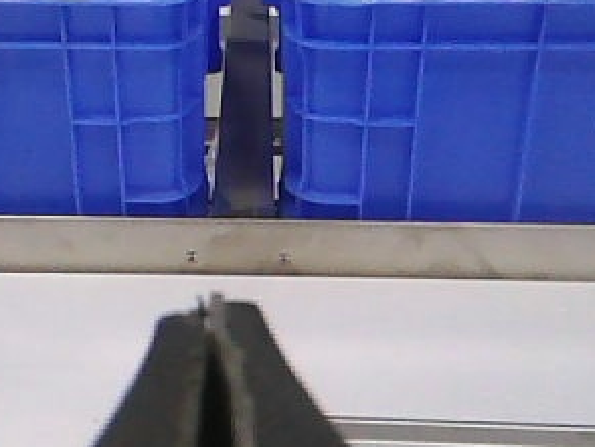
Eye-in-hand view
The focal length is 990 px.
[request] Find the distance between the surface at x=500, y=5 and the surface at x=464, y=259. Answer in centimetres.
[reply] 15.9 centimetres
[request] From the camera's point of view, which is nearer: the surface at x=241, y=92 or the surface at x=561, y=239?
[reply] the surface at x=561, y=239
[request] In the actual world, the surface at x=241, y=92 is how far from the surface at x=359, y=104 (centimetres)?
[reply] 20.6 centimetres
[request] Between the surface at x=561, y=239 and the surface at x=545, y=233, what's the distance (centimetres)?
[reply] 1.0 centimetres
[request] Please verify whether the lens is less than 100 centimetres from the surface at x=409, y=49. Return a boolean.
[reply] true
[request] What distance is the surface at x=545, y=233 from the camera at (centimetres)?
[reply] 60.9 centimetres
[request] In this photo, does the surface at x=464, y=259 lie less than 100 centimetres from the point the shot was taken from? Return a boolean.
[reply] true
